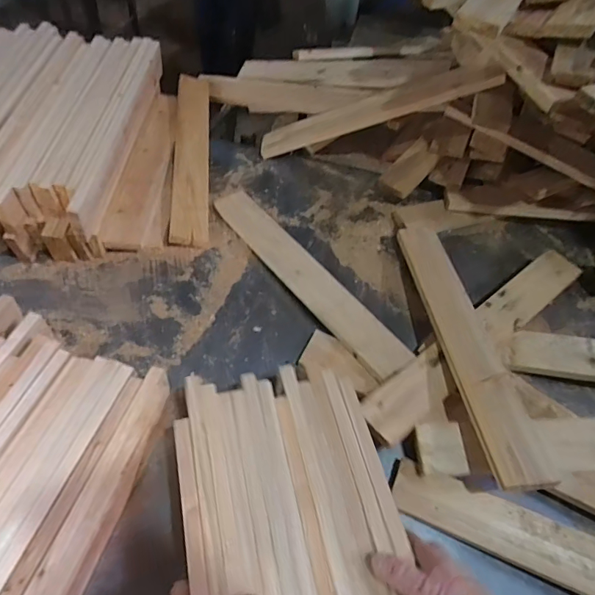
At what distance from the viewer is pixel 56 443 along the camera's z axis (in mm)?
544

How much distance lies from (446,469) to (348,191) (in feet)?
2.09

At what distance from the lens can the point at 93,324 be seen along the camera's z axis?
738 millimetres

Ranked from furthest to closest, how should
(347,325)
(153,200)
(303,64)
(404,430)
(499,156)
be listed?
(303,64) > (499,156) > (153,200) > (347,325) > (404,430)

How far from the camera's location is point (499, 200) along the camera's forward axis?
40.23 inches

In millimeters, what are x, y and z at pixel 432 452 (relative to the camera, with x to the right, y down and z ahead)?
(187, 215, 624)

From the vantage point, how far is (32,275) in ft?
2.60

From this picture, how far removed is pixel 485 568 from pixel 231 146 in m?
0.98

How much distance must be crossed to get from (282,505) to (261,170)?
2.413 ft

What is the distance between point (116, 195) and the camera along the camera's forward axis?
0.85m

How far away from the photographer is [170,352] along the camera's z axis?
717 millimetres

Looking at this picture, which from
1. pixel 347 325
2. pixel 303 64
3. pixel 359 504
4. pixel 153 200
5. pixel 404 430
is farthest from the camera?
pixel 303 64

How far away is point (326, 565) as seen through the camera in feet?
1.63

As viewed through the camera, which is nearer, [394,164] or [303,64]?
[394,164]

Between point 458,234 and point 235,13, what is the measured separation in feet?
6.84

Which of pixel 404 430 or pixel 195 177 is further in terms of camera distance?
pixel 195 177

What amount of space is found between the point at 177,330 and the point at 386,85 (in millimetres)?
716

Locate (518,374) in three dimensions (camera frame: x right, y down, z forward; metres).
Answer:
(0.369, 0.129, 0.758)

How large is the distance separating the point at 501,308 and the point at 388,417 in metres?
0.31

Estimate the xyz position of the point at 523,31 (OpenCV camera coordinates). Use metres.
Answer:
(0.379, -0.447, 0.786)

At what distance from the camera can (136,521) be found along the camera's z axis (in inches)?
21.75

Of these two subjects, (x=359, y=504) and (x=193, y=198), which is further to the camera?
(x=193, y=198)

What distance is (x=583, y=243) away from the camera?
102.0cm
